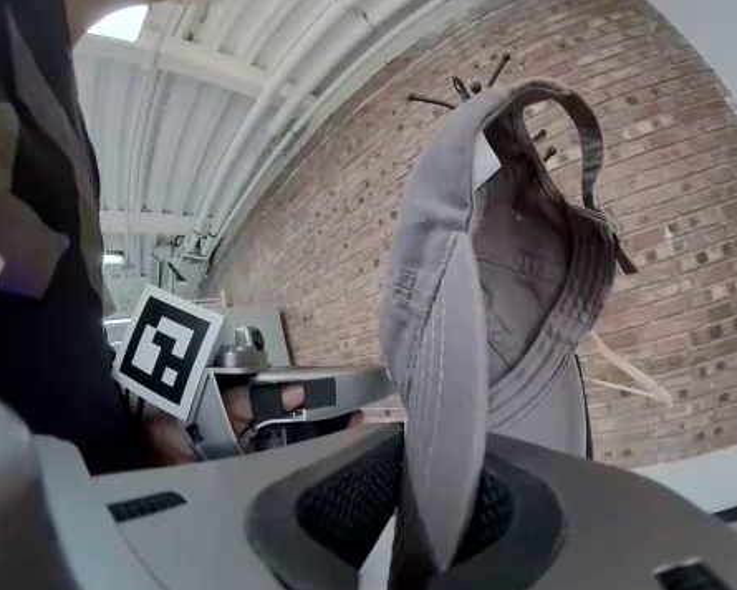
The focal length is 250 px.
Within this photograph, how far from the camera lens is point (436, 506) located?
0.217 feet

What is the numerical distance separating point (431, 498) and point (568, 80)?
4.550ft

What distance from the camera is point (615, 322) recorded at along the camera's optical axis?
61.1 cm

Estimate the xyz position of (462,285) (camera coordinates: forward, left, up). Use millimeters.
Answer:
(82, -32, 3)

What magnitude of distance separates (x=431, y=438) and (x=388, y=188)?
155.4 centimetres

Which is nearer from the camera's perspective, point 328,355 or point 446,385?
point 446,385

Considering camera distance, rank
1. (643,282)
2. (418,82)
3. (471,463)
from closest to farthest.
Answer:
(471,463) < (643,282) < (418,82)

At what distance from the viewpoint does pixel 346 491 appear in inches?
2.62

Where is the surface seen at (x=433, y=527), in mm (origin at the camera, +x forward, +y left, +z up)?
(68, -19, -83)

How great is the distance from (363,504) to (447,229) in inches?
4.11

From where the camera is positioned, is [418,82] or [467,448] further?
[418,82]

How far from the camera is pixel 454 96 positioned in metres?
1.107

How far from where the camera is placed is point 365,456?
75mm

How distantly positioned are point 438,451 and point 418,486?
0.016m

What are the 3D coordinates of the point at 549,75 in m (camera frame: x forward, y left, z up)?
(0.703, -0.741, 0.983)

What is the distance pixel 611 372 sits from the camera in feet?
2.036

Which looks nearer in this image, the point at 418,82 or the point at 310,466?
the point at 310,466

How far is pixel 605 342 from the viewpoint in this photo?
63.5 centimetres

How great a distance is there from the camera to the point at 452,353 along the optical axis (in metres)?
0.078

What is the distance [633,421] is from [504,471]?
43.01 inches

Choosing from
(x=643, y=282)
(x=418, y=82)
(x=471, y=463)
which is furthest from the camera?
(x=418, y=82)

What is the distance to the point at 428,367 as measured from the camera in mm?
83

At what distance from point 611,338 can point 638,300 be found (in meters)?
0.165
